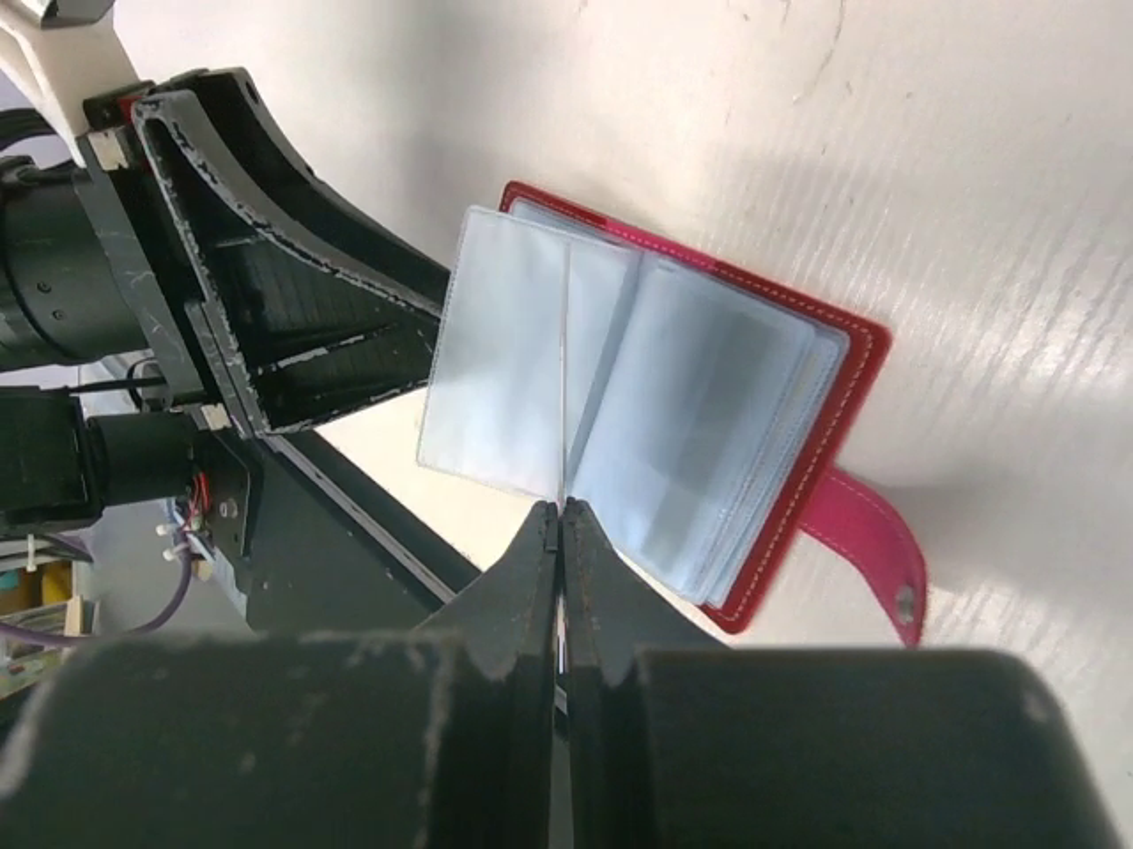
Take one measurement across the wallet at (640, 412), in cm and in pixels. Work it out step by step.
True span ≈ 14.8 cm
Edges: (442, 334), (898, 515)
Span in the image = √((898 - 442)² + (515 - 334)²) = 491 px
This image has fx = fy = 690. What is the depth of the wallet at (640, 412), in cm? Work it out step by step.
Distance from the camera = focal length × true span / span in the image = 690 × 14.8 / 491 = 20.8 cm
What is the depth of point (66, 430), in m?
0.414
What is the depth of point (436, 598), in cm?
33.4
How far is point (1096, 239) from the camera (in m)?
0.151
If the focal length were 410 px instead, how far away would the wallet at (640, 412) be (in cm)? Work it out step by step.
Distance from the camera = focal length × true span / span in the image = 410 × 14.8 / 491 = 12.4 cm
